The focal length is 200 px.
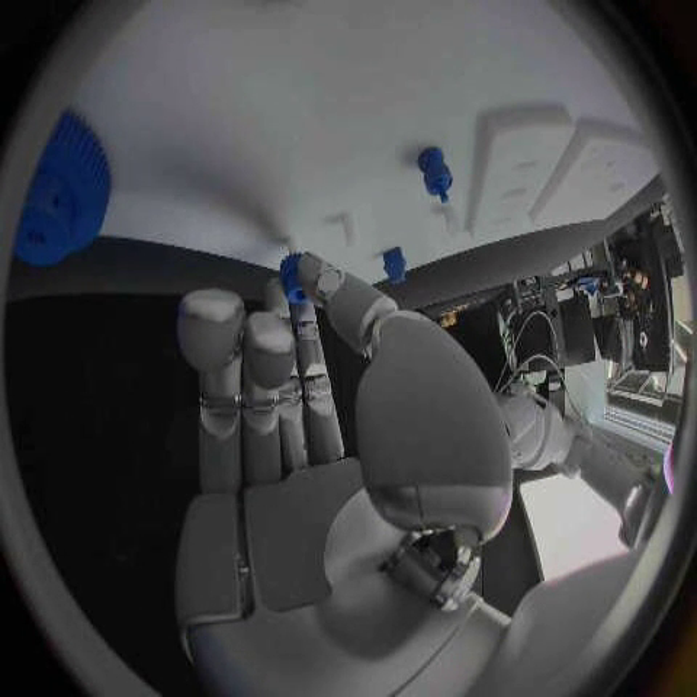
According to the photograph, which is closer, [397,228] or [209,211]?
[209,211]

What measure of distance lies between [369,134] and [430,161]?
0.102 ft

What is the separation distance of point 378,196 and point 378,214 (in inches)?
0.65

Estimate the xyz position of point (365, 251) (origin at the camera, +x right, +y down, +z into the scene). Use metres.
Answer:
(0.020, -0.069, 0.167)

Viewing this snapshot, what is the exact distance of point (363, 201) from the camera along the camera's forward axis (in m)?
0.103

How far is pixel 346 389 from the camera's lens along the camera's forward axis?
3.266 ft

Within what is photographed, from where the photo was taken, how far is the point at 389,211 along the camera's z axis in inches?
4.56

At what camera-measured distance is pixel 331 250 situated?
153 mm

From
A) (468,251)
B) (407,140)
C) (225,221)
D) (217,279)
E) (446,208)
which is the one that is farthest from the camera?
(468,251)

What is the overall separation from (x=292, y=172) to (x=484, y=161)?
9.7 centimetres

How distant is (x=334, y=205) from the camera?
102 millimetres

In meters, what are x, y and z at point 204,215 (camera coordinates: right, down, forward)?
(-0.072, -0.055, 0.078)

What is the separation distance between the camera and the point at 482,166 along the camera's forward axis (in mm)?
71

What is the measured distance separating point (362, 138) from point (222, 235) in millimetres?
89

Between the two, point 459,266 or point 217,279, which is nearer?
point 217,279

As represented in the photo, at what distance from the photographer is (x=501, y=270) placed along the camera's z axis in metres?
0.311

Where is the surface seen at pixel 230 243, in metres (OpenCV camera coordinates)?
(-0.073, -0.054, 0.107)

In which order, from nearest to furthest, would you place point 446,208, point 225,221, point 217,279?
point 225,221 → point 446,208 → point 217,279

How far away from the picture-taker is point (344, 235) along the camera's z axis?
0.449 ft

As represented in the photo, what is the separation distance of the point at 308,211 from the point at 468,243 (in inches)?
6.94

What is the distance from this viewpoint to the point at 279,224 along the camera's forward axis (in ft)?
0.349

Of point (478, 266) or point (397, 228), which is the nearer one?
point (397, 228)

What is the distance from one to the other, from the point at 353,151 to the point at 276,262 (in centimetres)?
9.9
